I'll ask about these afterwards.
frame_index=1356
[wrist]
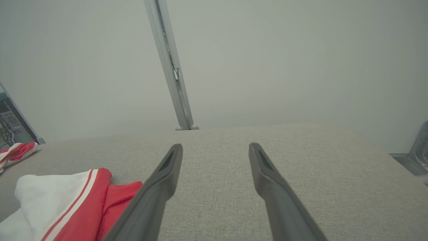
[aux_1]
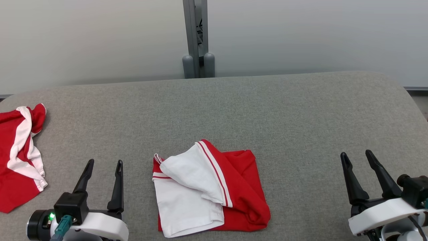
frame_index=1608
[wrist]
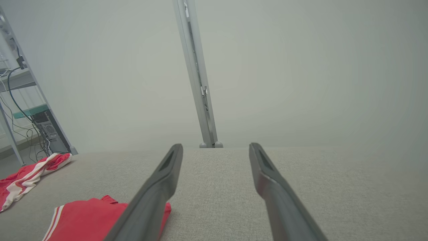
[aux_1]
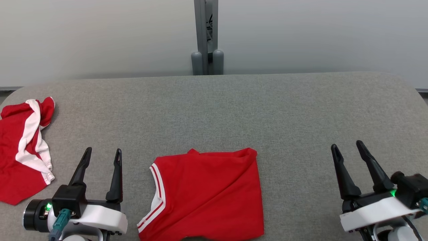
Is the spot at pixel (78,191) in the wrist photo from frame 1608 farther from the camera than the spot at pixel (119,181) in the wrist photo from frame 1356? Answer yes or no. yes
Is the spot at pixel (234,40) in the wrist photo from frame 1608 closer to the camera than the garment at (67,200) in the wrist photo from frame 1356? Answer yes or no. no
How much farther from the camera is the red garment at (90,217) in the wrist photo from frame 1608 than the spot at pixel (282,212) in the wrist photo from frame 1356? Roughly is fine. 185 millimetres
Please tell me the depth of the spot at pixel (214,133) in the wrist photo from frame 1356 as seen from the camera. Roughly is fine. roughly 433 millimetres
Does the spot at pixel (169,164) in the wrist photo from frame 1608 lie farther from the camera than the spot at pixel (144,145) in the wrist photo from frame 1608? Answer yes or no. no
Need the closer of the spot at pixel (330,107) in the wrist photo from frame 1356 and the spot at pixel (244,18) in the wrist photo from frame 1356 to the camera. the spot at pixel (244,18) in the wrist photo from frame 1356
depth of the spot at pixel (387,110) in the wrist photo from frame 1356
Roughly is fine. roughly 597 millimetres
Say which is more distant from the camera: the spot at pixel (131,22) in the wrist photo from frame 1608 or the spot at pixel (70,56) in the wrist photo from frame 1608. the spot at pixel (70,56) in the wrist photo from frame 1608
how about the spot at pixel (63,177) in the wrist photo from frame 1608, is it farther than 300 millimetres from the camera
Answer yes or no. yes
